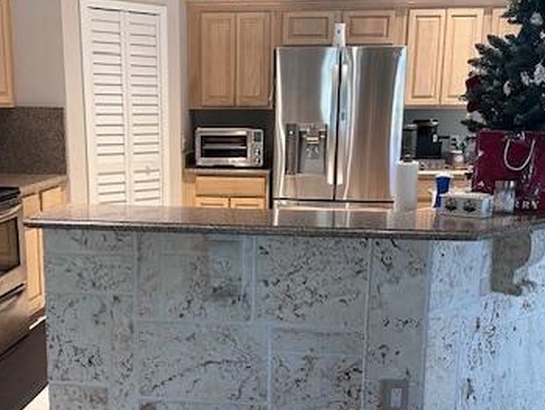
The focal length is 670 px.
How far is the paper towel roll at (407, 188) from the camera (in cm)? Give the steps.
Edges: (406, 161), (405, 210)
Actual size ≈ 18.8 cm
Apparent size = √((406 - 405)² + (210 - 161)²) = 49 px
Distance = focal length · actual size / apparent size = 670 · 18.8 / 49 = 257.1 cm
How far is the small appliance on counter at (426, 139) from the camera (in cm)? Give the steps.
Edges: (427, 119), (427, 159)
Actual size ≈ 33.2 cm
Apparent size = 159 - 119 = 40 px
Distance = focal length · actual size / apparent size = 670 · 33.2 / 40 = 556.1 cm
